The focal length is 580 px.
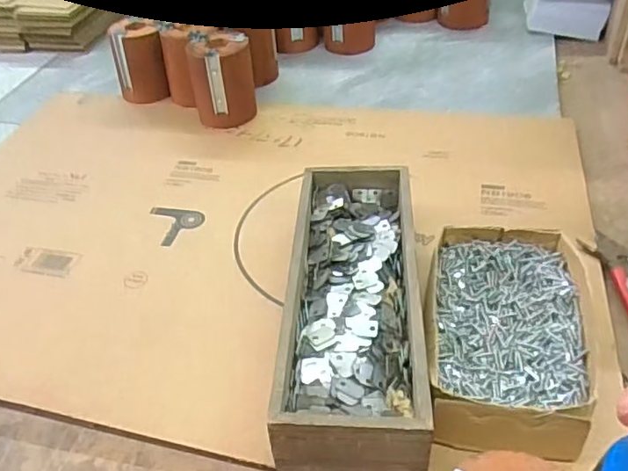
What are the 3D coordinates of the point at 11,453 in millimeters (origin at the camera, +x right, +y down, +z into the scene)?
(-230, 166, 425)

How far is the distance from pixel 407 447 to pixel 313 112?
0.506m

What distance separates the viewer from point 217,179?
663 millimetres

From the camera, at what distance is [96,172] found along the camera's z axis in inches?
27.10

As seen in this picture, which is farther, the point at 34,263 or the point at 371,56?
the point at 371,56

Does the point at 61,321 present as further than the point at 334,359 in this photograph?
Yes

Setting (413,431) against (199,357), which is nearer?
(413,431)

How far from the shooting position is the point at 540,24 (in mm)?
885

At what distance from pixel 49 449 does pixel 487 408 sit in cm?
31.9

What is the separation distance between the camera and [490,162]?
65.7 centimetres

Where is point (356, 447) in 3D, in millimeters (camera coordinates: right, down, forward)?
(26, 132, 363)

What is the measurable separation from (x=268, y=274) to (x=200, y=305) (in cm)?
6.9

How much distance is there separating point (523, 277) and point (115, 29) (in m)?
0.605

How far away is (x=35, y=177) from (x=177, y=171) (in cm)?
17.6

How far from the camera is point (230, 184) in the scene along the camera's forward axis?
65.6 centimetres

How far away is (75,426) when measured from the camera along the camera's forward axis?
442 mm

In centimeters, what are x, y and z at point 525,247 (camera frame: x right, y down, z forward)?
(17.5, 1.0, 49.3)

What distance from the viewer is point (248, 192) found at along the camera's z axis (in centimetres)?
64.2

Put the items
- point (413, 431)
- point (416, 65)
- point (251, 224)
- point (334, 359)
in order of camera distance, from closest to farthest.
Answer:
point (413, 431) < point (334, 359) < point (251, 224) < point (416, 65)

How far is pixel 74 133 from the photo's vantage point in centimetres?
76.1

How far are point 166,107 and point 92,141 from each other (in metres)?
0.117

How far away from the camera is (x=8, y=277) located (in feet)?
1.809

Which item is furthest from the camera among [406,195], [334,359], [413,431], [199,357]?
[406,195]
